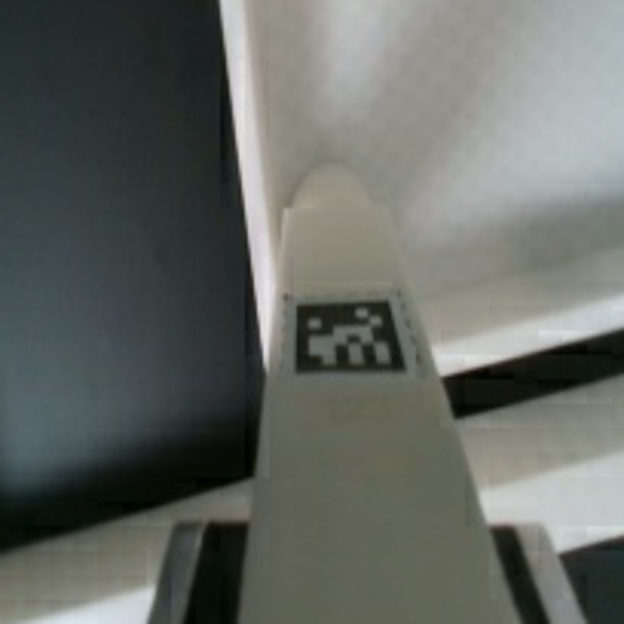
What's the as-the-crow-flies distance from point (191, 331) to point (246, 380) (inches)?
0.9 inches
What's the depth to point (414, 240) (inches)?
7.0 inches
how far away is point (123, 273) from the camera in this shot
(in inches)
7.2 inches
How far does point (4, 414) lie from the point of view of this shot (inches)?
7.6 inches
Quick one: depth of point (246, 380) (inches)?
7.5 inches
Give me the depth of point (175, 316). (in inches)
7.3 inches
